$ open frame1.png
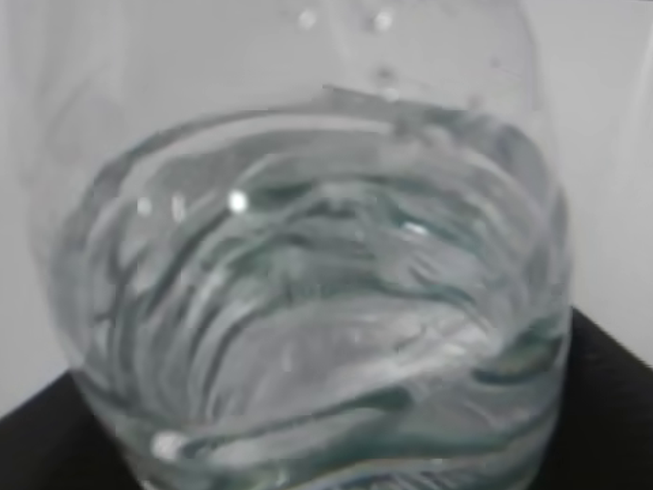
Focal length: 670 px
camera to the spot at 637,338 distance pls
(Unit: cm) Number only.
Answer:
18.9
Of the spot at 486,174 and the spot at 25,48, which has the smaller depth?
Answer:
spot at 486,174
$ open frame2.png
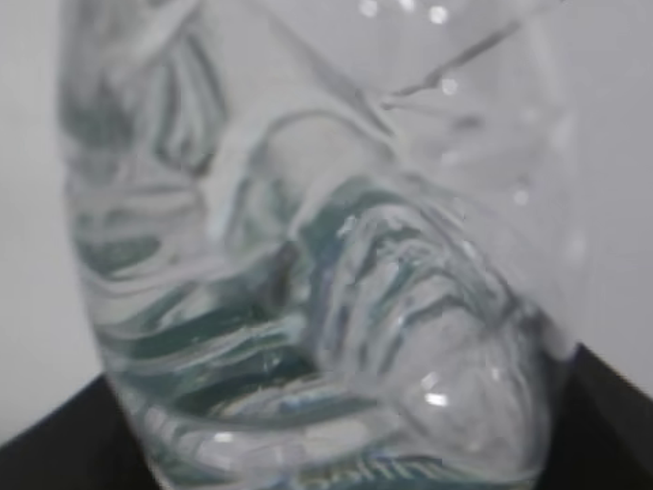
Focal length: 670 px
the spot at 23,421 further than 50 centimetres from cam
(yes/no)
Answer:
No.
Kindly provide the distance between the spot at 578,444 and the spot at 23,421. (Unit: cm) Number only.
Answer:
22.0
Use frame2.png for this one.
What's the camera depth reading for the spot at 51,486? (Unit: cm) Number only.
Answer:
6.9
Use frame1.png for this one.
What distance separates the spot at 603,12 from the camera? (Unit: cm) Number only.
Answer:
33.9
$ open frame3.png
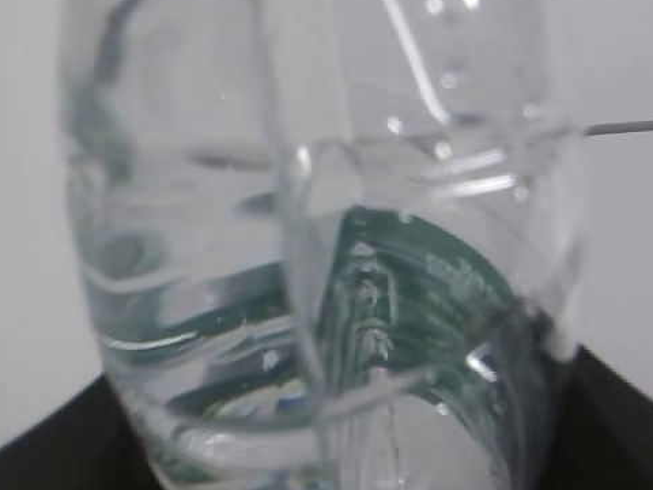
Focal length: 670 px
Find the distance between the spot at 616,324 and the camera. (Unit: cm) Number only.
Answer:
34.3
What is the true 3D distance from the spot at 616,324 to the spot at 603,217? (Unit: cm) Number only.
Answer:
5.6
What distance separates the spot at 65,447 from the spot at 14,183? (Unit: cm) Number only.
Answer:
30.8
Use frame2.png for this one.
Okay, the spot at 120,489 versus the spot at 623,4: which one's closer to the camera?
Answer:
spot at 120,489
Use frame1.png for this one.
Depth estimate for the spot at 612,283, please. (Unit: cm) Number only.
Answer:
20.5
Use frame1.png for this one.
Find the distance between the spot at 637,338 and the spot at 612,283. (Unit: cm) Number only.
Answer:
2.1
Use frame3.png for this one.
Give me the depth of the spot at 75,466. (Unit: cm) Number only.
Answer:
7.3
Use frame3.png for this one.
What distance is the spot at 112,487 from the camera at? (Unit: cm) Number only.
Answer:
7.3
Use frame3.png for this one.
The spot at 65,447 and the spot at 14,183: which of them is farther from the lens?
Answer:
spot at 14,183
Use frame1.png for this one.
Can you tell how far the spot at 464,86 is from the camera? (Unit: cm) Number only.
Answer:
30.9
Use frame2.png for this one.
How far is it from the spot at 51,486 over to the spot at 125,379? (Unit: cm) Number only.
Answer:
2.3
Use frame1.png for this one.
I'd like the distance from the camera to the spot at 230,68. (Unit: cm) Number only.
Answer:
35.8
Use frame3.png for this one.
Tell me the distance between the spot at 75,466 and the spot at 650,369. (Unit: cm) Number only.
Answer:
33.4
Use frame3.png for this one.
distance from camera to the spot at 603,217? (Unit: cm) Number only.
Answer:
33.9
